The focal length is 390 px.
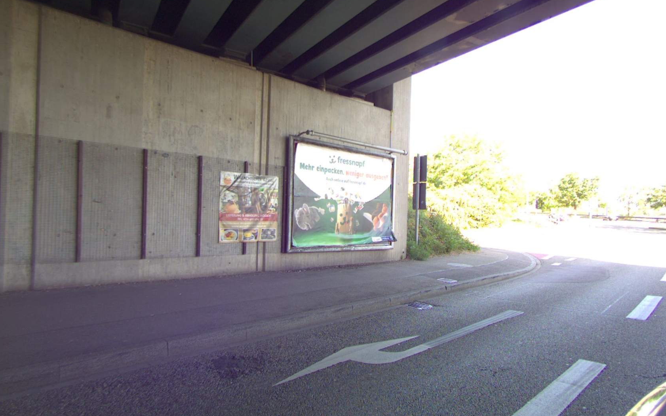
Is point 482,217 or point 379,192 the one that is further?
point 482,217

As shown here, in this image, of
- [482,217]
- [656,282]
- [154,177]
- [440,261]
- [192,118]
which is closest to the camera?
[154,177]

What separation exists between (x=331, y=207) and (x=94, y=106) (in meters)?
5.63

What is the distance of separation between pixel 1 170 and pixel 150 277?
2839mm

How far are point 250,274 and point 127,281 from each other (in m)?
2.42

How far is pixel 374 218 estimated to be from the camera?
1138 cm

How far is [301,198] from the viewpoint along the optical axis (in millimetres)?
9584

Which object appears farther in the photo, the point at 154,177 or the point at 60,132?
the point at 154,177

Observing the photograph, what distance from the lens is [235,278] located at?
799cm

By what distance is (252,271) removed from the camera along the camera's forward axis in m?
8.85

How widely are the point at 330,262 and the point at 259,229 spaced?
2.34 m

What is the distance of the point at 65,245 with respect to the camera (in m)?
6.55

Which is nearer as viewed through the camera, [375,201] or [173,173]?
[173,173]

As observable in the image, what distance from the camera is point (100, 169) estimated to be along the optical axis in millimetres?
6881

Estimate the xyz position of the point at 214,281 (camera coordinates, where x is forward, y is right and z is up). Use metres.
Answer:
(7.60, -2.30, -1.37)

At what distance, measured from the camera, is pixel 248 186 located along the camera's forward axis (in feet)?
28.7

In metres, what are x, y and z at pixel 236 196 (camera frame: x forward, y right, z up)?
(8.57, -2.11, 0.24)

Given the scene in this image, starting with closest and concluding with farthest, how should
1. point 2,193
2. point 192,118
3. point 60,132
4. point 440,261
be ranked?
point 2,193 < point 60,132 < point 192,118 < point 440,261

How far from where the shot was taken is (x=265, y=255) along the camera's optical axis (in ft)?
29.9

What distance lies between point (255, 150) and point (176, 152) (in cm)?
178

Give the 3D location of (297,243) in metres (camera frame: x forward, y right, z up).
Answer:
(9.56, -0.85, -0.84)

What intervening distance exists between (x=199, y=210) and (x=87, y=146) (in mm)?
2242

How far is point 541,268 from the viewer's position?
1314 centimetres
